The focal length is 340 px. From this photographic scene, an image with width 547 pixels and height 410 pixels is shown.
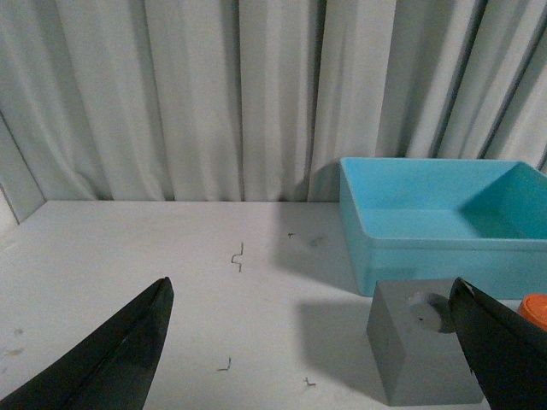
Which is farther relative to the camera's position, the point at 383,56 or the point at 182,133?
the point at 182,133

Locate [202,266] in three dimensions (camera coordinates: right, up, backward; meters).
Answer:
(-0.105, -0.084, -0.502)

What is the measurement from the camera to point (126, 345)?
74 mm

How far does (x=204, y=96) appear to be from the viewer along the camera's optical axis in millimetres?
541

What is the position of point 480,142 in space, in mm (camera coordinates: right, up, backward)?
(357, 117, -583)

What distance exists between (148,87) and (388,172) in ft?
1.398

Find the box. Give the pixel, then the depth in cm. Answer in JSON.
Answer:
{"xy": [444, 222], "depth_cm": 59.9}

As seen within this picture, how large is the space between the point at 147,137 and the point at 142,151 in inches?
1.10

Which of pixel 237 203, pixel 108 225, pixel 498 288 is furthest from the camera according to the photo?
pixel 237 203

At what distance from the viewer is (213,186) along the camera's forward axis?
64.0 centimetres

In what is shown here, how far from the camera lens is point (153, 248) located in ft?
1.760

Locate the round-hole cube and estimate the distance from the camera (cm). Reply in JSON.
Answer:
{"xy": [423, 354], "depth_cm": 28.0}

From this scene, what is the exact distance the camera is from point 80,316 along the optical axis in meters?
0.423

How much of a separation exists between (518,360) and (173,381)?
34.8cm

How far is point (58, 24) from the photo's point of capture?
0.499m

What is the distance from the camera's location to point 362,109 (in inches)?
21.46

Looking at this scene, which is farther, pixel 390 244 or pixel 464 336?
pixel 390 244

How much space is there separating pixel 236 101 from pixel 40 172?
391mm

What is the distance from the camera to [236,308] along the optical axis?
43.4 cm
